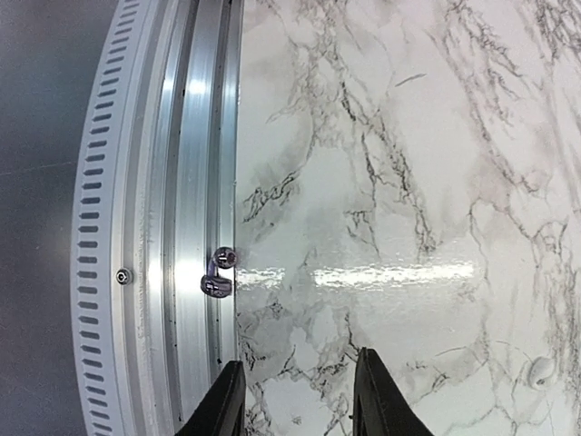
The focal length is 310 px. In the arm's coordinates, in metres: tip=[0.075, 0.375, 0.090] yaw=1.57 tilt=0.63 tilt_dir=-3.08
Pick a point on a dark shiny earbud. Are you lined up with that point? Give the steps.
Dark shiny earbud: at (216, 288)
Going straight down, the gripper lands at: (292, 328)
Error right in the picture: about -0.046 m
Error up in the picture: about 0.023 m
Picture right, in the arm's axes = (cos(yaw), sin(yaw)) = (cos(1.57), sin(1.57)) = (0.001, 1.000)
Picture up, in the arm's axes = (-sin(yaw), cos(yaw)) = (-1.000, 0.001)
Move = error right * picture right + error up * picture up = -0.046 * (0.001, 1.000) + 0.023 * (-1.000, 0.001) = (-0.023, -0.046) m
New position = tip + move = (0.075, 0.375) + (-0.023, -0.046) = (0.052, 0.329) m
Distance to move = sqrt((-0.023)^2 + (-0.046)^2) = 0.051 m
Lined up (within 0.02 m)? 0.051 >= 0.02, so no
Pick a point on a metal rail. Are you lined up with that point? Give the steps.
Metal rail: at (154, 228)
Going straight down, the gripper lands at: (292, 328)
Error right in the picture: about -0.088 m
Error up in the picture: about 0.060 m
Picture right, in the arm's axes = (cos(yaw), sin(yaw)) = (cos(1.57), sin(1.57)) = (0.001, 1.000)
Picture up, in the arm's axes = (-sin(yaw), cos(yaw)) = (-1.000, 0.001)
Move = error right * picture right + error up * picture up = -0.088 * (0.001, 1.000) + 0.060 * (-1.000, 0.001) = (-0.060, -0.088) m
New position = tip + move = (0.075, 0.375) + (-0.060, -0.088) = (0.015, 0.287) m
Distance to move = sqrt((-0.060)^2 + (-0.088)^2) = 0.107 m
Lined up (within 0.02 m)? 0.107 >= 0.02, so no
